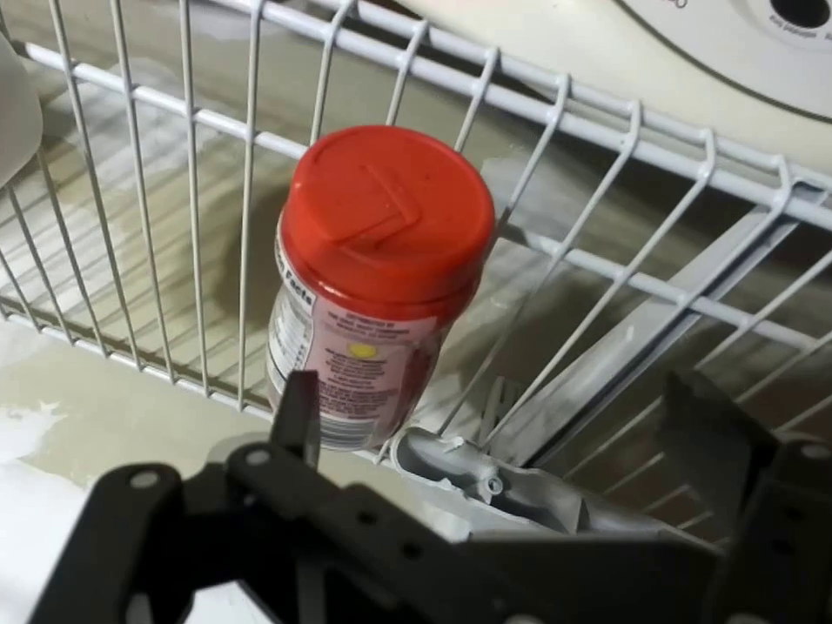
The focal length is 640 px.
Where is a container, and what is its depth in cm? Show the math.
Position in the image: (386, 218)
Opposite edges: (277, 263), (460, 313)
Size in the image = √((460 − 277)² + (313 − 263)²) = 190 px
Real size ≈ 6.0 cm
Distance = focal length × real size / size in the image = 640 × 6.0 / 190 = 20.2 cm
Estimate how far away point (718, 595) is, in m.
0.07
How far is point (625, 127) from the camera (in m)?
0.21
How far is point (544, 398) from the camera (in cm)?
34.2
